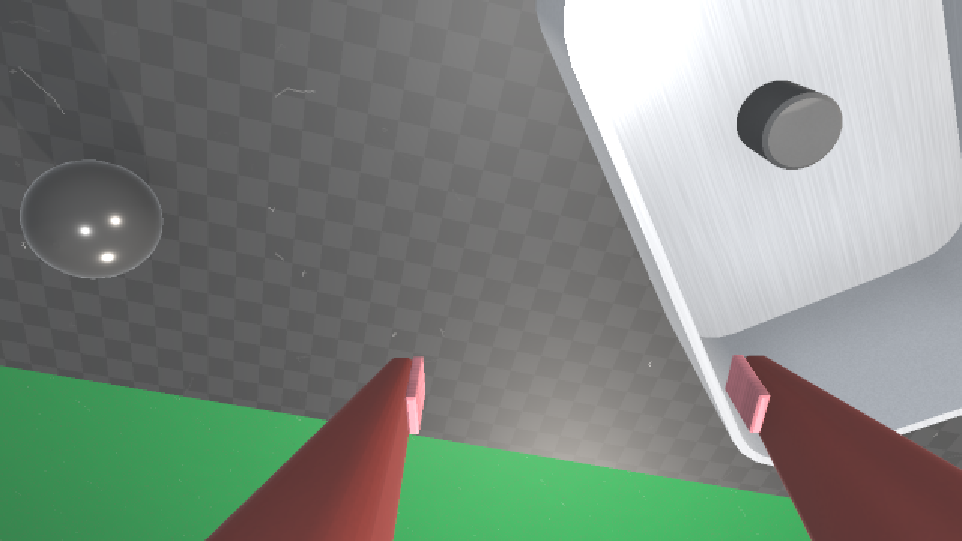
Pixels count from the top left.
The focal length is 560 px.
Is the bin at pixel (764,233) to the gripper's left or to its right? -> right
Which one's nearer to the gripper jaws — the cylinder or the ball? -> the cylinder
Sideways move to line up with the spot at pixel (890,15), please. -> 11.4 centimeters right
Along the gripper's pointing direction, how far is the fingertip plane from the spot at pixel (603,334)? -> around 10.5 centimeters
Before grasping the spot at pixel (480,93), what lateral and vertical alignment move is needed? -> 2.4 centimeters left, 4.6 centimeters up
to reach the spot at pixel (603,334) do the jaws go right? (yes/no) -> yes
